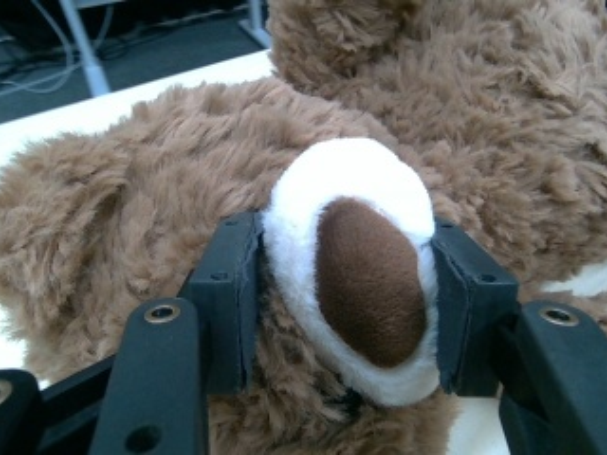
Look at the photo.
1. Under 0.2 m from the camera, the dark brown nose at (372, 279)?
Yes.
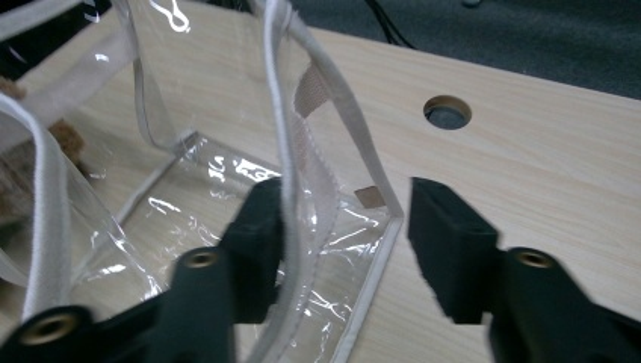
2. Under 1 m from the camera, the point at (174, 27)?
Yes.
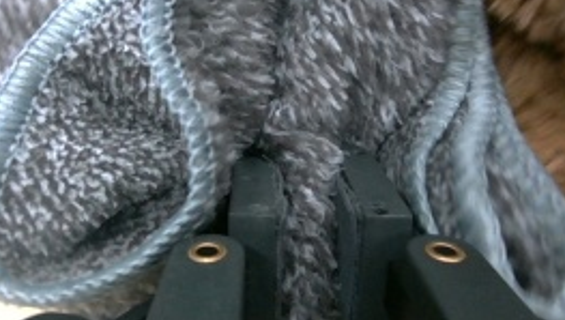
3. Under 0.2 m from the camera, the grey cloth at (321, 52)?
Yes.
